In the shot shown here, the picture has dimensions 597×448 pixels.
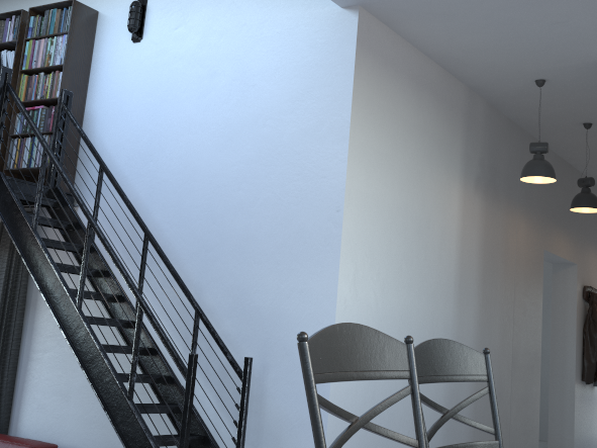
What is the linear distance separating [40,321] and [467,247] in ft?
11.9

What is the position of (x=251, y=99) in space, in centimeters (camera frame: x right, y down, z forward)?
(-35, -92, 660)

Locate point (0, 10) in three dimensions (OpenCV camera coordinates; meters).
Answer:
(-2.83, -2.03, 8.43)

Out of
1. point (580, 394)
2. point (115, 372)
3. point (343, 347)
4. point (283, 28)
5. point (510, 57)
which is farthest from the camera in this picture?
point (580, 394)

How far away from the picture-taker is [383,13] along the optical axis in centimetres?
633

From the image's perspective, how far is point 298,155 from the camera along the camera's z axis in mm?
6286

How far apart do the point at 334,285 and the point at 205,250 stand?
1.14 metres

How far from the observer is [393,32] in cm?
666

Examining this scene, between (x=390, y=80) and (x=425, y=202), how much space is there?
1076 mm

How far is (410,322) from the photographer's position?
6842 millimetres

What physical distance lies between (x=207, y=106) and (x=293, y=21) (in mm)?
938

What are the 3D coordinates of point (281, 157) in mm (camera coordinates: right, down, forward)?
(-122, -477, 6364)

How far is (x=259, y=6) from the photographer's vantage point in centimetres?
671

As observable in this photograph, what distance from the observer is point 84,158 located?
7459 mm

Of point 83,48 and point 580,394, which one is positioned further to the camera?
point 580,394

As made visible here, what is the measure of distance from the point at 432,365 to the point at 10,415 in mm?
6001

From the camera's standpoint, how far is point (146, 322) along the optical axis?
6.79 meters

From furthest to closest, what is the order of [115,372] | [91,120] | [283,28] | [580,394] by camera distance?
[580,394], [91,120], [283,28], [115,372]

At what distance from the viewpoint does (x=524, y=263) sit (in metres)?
9.04

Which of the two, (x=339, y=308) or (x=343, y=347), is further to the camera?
(x=339, y=308)

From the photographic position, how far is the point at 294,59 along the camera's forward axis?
21.1 ft

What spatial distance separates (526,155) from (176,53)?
3980 millimetres

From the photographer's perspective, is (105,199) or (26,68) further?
(26,68)
